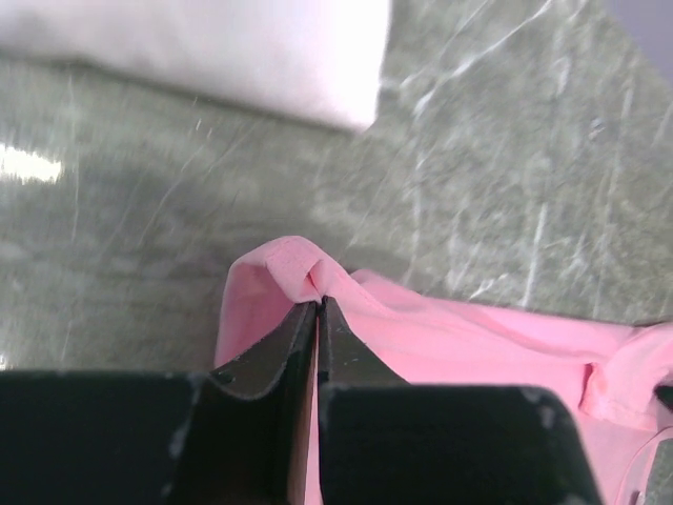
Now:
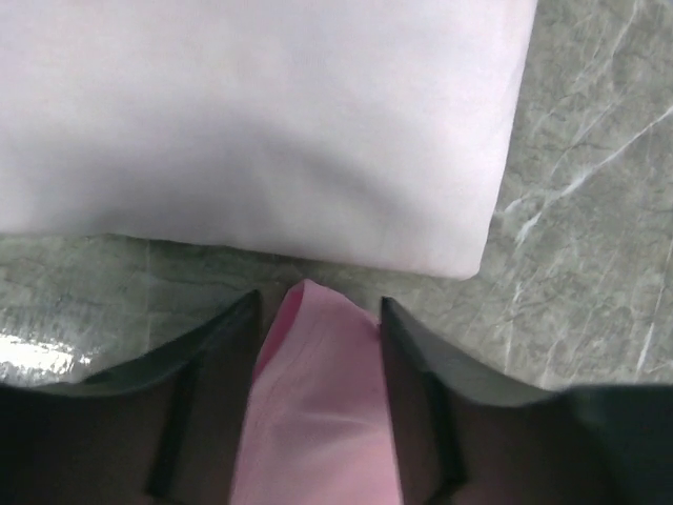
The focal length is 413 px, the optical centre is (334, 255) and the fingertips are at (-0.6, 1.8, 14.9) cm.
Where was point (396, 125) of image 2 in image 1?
out of view
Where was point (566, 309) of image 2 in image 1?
[466, 182]
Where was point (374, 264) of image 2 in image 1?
[283, 106]
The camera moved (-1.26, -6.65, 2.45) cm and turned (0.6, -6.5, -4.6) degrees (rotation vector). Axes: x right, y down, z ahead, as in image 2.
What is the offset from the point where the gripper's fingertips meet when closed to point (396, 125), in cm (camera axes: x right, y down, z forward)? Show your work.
In image 1: out of view, so can't triangulate
Depth ≈ 13.3 cm
Right of the camera = (x − centre x) × depth / focal length = (396 − 334) × 13.3 / 413 = 2.0 cm
Down from the camera = (y − centre y) × depth / focal length = (125 − 255) × 13.3 / 413 = -4.2 cm
From the fingertips = (right, down, depth) − fingertips = (2.0, -4.2, 13.3) − (-0.6, 1.8, 14.9) = (2.6, -6.0, -1.6) cm
If I closed now, would that point be between the fingertips? no
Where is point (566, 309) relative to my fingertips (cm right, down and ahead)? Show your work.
In image 1: (466, 182)
Lens distortion: small
Corrected for the turn = (466, 182) rotated by (-0.6, 6.5, 4.6) degrees = (525, 196)
Shift in y = 196 − 309 = -113 px
Pixels from centre = 196 − 255 = -59 px
Depth = (focal length × move down − pixels from centre × move ahead) / shift = (413 × (-6.65) − (-59) × 2.45) / (-113) = (-2746.45 − (-144.55)) / (-113) = -2601.9 / (-113) = 23.0 cm
Right of the camera = (x − centre x) × depth / focal length = (566 − 334) × 23.0 / 413 = 12.9 cm
Down from the camera = (y − centre y) × depth / focal length = (309 − 255) × 23.0 / 413 = 3.0 cm
From the fingertips = (right, down, depth) − fingertips = (12.9, 3.0, 23.0) − (-0.6, 1.8, 14.9) = (13.5, 1.2, 8.1) cm
If I closed now, would that point be between the fingertips? no
